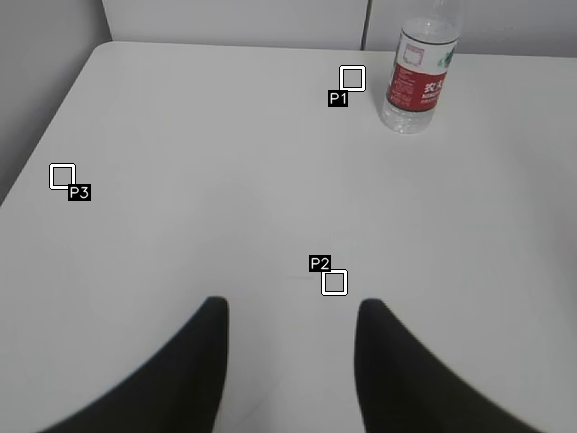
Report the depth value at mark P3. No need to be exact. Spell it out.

Forty-seven centimetres

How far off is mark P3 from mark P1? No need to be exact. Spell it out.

Thirty-nine centimetres

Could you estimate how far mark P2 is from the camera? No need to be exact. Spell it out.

Thirty-eight centimetres

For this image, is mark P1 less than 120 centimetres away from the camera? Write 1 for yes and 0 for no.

1

